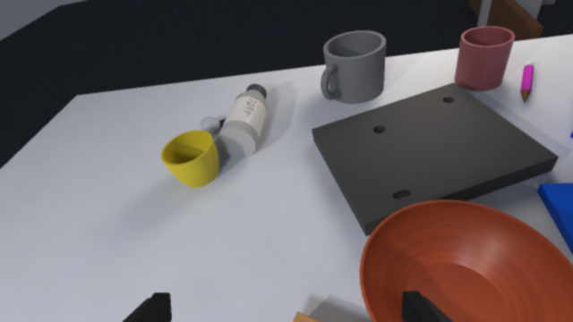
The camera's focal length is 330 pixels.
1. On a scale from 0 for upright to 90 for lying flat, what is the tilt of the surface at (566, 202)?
90 degrees
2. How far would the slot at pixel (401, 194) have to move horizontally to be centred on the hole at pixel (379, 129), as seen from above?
4 in
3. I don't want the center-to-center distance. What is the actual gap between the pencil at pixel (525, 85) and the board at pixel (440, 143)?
2 in
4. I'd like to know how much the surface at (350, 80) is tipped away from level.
88 degrees
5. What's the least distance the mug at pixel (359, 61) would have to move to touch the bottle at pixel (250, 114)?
3 in
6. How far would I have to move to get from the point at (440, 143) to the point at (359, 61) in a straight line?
6 in
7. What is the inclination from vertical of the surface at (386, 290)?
42 degrees
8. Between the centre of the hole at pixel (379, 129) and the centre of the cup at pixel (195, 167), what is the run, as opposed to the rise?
9 in
